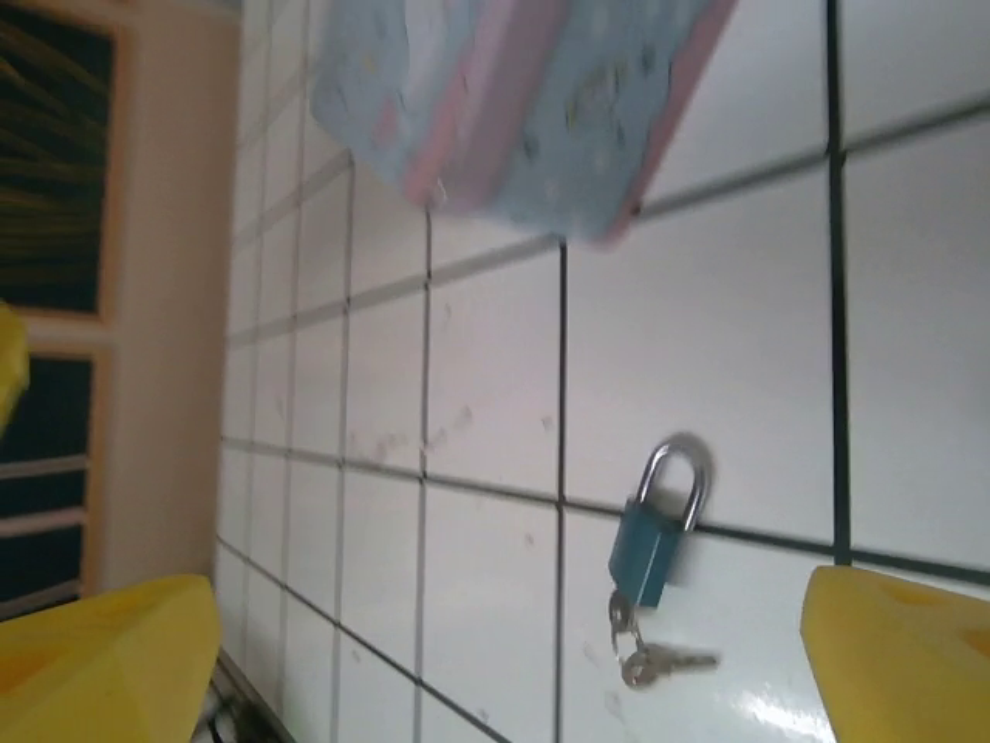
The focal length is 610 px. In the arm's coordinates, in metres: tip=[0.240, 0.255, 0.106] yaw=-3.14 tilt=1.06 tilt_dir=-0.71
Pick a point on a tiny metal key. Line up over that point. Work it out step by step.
Tiny metal key: at (662, 661)
Spot straight below the gripper: (826, 544)
Error right in the image ≈ -0.052 m
Error up in the image ≈ -0.040 m
Image right, in the arm's axes = (cos(yaw), sin(yaw)) = (cos(-3.14), sin(-3.14)) = (-1.000, -0.002)
Image up, in the arm's axes = (-sin(yaw), cos(yaw)) = (0.002, -1.000)
Move = error right * image right + error up * image up = -0.052 * (-1.000, -0.002) + (-0.040) * (0.002, -1.000) = (0.052, 0.040) m
Target = tip + move = (0.240, 0.255) + (0.052, 0.040) = (0.292, 0.295) m
Length of the move = sqrt(0.052^2 + 0.040^2) = 0.066 m
Lined up already (within 0.02 m)? 0.066 >= 0.02, so no
